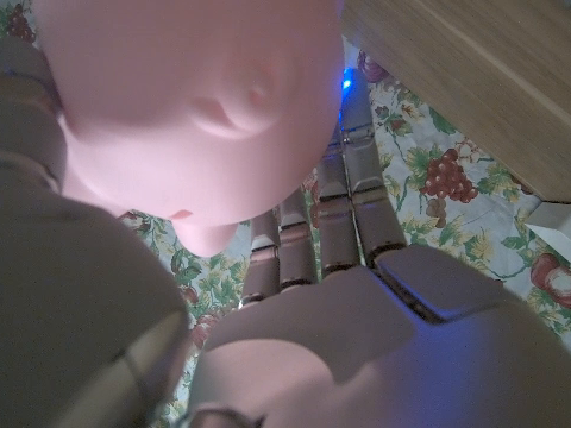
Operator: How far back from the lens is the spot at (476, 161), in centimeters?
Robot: 45.7 cm
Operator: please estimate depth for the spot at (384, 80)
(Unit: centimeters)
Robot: 46.8 cm
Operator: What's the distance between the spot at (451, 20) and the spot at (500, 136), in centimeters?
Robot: 18.5 cm
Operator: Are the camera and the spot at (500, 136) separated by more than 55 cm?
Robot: no
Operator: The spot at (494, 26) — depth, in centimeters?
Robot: 25.9 cm
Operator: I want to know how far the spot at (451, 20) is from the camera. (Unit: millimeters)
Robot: 289 mm
